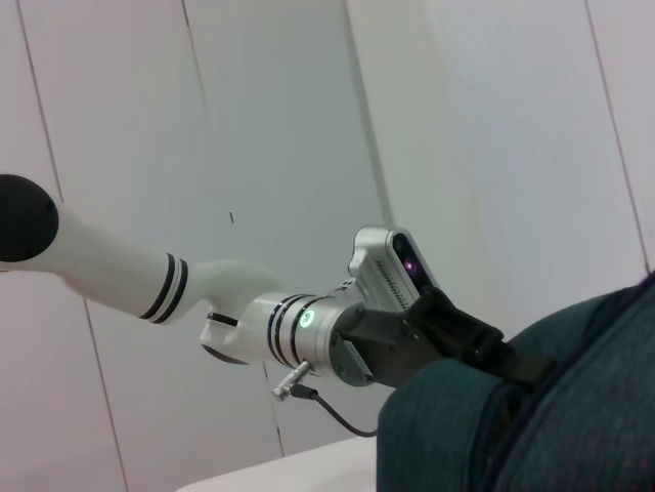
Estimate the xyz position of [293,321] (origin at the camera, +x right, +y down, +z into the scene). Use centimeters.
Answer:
(-2.7, 4.8, 40.5)

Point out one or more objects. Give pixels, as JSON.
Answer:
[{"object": "bag", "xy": [554, 420]}]

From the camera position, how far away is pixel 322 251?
1.465 metres

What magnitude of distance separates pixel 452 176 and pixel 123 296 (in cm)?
76.4

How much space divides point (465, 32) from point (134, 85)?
0.772m

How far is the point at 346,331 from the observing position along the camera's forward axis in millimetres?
369

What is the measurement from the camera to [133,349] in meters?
1.371

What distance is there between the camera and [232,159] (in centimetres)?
142.7

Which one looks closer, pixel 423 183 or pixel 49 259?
pixel 49 259

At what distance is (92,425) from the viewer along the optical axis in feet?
4.458

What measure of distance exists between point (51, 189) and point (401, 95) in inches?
30.43

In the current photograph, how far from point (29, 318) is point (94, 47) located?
1.970ft

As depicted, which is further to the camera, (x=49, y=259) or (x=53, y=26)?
(x=53, y=26)

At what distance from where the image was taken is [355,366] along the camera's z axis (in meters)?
0.365

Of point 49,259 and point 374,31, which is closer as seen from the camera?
point 49,259

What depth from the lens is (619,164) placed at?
27.30 inches

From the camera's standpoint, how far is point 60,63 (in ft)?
4.434

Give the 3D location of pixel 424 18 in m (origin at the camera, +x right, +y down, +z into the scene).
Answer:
(0.156, -0.396, 1.080)
